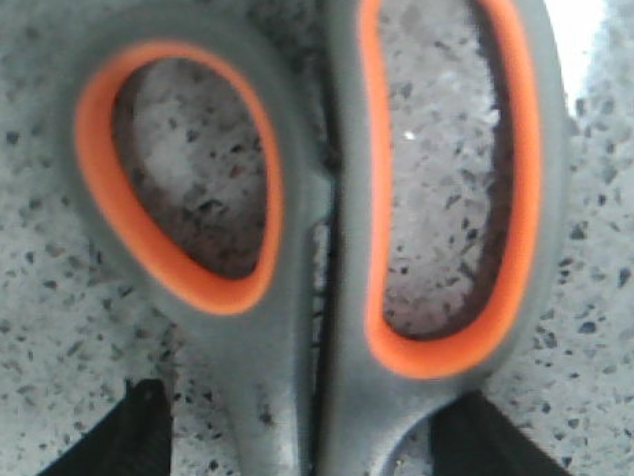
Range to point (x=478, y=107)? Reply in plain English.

Around 4.3 inches.

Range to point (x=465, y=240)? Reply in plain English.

Around 4.5 inches.

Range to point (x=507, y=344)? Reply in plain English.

Around 4.4 inches.

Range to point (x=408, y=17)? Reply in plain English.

Around 4.1 inches.

